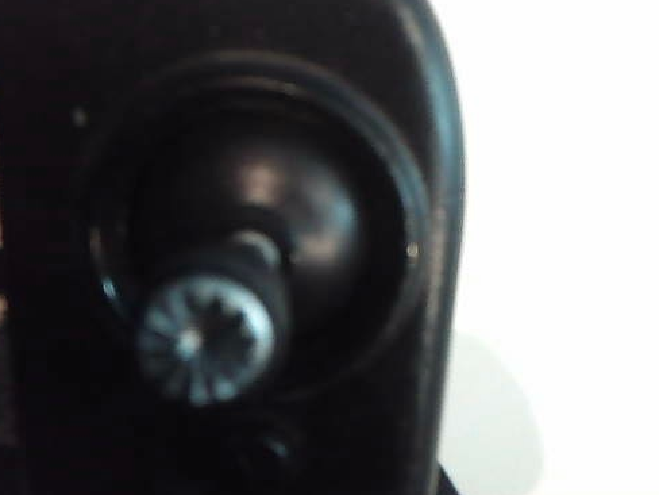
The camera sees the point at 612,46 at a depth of 9.0 centimetres.
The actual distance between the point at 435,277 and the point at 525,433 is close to 7.0 centimetres.
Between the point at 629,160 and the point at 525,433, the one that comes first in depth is the point at 629,160.
